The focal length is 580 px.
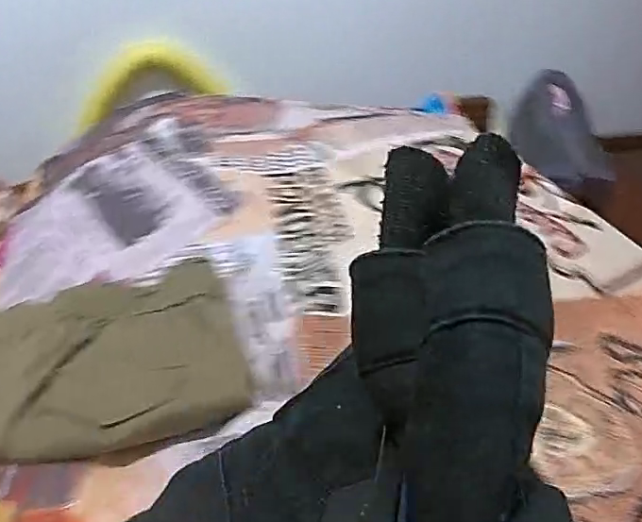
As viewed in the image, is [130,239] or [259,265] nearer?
[259,265]

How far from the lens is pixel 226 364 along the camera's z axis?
0.419 metres

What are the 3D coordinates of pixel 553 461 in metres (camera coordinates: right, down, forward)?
(0.145, 0.128, 0.332)

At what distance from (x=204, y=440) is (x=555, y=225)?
0.397 meters

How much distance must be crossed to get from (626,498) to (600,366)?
151mm

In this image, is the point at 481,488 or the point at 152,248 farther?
the point at 152,248

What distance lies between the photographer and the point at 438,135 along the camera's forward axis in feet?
2.426

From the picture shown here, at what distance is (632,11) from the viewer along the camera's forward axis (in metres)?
1.699

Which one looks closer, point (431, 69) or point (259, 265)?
point (259, 265)

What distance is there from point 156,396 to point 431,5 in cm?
149.8

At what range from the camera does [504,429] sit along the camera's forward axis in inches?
3.40

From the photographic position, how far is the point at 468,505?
0.081 metres

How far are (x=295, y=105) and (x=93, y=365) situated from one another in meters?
0.549

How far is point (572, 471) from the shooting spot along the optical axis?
0.319m

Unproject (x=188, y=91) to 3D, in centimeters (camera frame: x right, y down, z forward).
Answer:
(-37.9, -46.3, 153.2)

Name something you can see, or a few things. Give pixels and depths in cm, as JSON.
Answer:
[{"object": "folded olive garment", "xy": [84, 368], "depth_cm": 44.2}]

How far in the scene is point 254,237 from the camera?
636 mm

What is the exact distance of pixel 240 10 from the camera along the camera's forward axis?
1.464 metres
